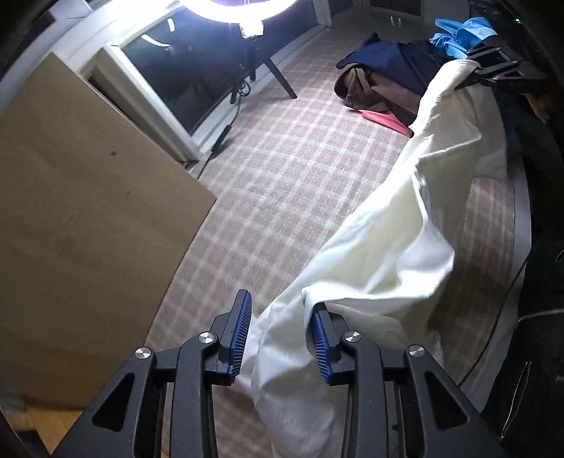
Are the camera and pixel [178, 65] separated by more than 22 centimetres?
Yes

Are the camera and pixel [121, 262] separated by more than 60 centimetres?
No

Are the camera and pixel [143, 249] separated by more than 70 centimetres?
No

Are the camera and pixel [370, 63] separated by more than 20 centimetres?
Yes

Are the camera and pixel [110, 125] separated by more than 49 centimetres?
No

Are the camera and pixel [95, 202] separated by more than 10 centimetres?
Yes

